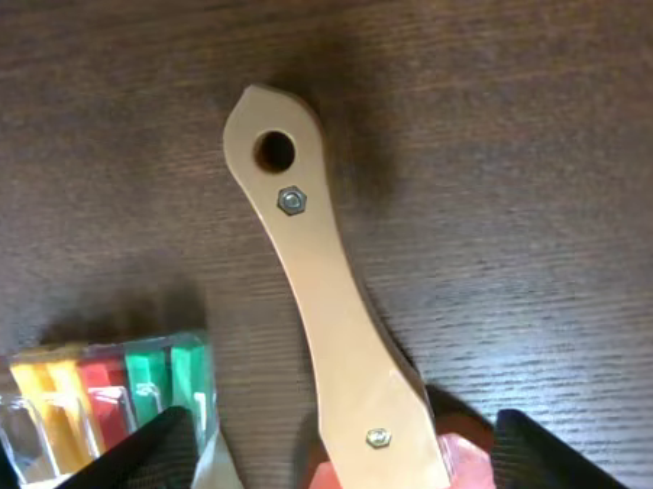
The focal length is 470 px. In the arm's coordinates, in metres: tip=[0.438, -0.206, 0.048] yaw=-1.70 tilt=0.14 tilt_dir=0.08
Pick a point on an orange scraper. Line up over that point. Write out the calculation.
Orange scraper: at (406, 470)
Where the gripper would land: (343, 340)
Error right in the image ≈ 0.020 m
Error up in the image ≈ -0.043 m
Image right, in the arm's axes = (cos(yaw), sin(yaw)) = (cos(-1.70), sin(-1.70)) = (-0.129, -0.992)
Image up, in the arm's axes = (-sin(yaw), cos(yaw)) = (0.992, -0.129)
Move = error right × image right + error up × image up = 0.020 × (-0.129, -0.992) + (-0.043) × (0.992, -0.129) = (-0.045, -0.014) m
Goal = tip + move = (0.438, -0.206) + (-0.045, -0.014) = (0.393, -0.220) m
Length of the move = √((-0.045)² + (-0.014)²) = 0.047 m
Lined up before the move (within 0.02 m)? 0.047 ≥ 0.02, so no
